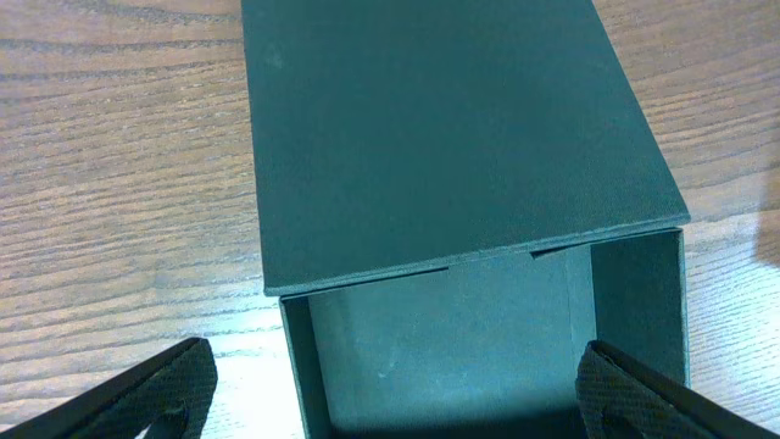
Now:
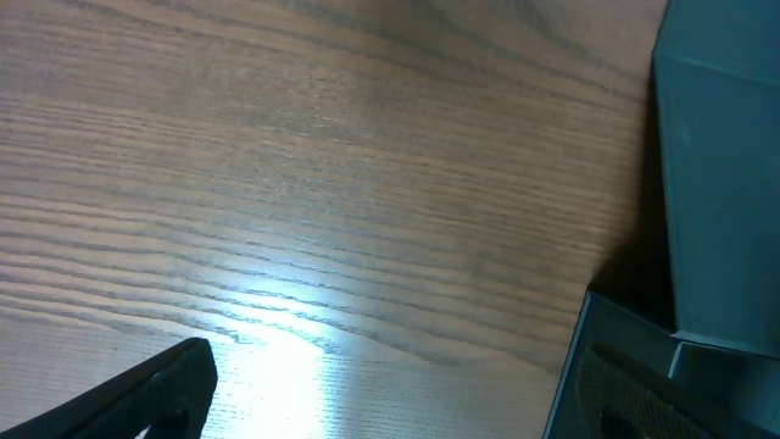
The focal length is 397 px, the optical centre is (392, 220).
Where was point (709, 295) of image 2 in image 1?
[305, 232]
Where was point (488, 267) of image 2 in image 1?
[173, 277]
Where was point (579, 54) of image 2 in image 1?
[156, 16]
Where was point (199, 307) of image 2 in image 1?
out of view
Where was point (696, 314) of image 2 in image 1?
[286, 260]
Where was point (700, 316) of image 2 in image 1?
[292, 261]
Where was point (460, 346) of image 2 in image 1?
hidden
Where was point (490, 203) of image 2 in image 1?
[140, 210]
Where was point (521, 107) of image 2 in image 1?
[121, 99]
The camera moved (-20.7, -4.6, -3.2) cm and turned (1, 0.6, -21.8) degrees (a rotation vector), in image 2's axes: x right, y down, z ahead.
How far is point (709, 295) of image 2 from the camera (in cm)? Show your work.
Same point in image 1: (305, 232)
Lens distortion: small
With the camera's turn undone = (305, 232) rotated by (-1, -0.6, 21.8) degrees = (301, 205)
Shift in x = 301 - 709 = -408 px
Pixels from centre = 301 - 392 = -91 px
Depth = (focal length × move right - pixels from centre × move ahead) / shift = (397 × (-20.7) - (-91) × (-3.2)) / (-408) = (-8217.9 - 291.2) / (-408) = -8509.1 / (-408) = 20.9 cm
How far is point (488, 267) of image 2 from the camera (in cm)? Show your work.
Same point in image 1: (173, 277)
Lens distortion: small
With the camera's turn undone = (173, 277) rotated by (-1, -0.6, 21.8) degrees = (161, 197)
Shift in x = 161 - 488 = -327 px
Pixels from centre = 161 - 392 = -231 px
Depth = (focal length × move right - pixels from centre × move ahead) / shift = (397 × (-20.7) - (-231) × (-3.2)) / (-327) = (-8217.9 - 739.2) / (-327) = -8957.1 / (-327) = 27.4 cm
